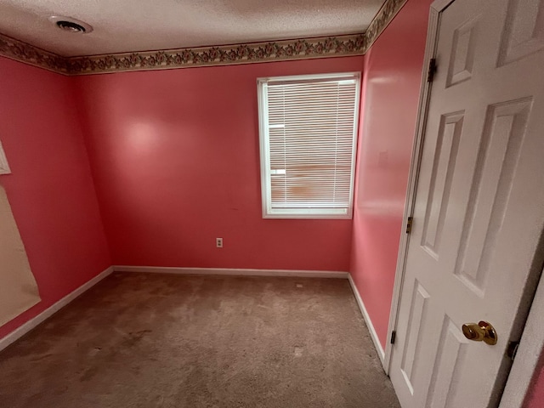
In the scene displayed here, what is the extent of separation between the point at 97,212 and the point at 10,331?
126cm

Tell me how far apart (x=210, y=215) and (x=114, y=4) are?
1863mm

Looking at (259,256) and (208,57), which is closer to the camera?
(208,57)

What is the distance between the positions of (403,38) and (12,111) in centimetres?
301

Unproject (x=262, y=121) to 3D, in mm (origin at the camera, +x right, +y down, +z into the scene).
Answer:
(-100, -849, 2197)

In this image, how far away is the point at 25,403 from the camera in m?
1.36

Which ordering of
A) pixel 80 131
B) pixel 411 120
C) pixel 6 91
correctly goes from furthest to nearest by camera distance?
pixel 80 131 → pixel 6 91 → pixel 411 120

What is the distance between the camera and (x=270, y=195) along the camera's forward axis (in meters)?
2.46

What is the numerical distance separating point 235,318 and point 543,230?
2056 millimetres

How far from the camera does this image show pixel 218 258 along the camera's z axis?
2686 mm

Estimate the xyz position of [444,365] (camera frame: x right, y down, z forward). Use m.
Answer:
(0.72, 0.67, 0.90)

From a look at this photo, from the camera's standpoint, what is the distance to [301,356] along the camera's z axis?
5.32ft

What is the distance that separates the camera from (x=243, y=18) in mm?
1616

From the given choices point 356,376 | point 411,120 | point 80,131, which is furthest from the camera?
point 80,131

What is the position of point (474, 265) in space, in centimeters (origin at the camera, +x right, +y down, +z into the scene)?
(72, 22, 76)

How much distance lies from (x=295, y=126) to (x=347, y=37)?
2.86 feet

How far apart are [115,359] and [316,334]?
5.20ft

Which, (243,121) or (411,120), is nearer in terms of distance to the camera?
(411,120)

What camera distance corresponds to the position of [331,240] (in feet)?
8.22

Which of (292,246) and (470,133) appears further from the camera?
(292,246)

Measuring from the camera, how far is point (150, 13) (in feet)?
4.95

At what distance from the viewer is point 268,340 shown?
1.77m

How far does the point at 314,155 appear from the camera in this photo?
2.29 m
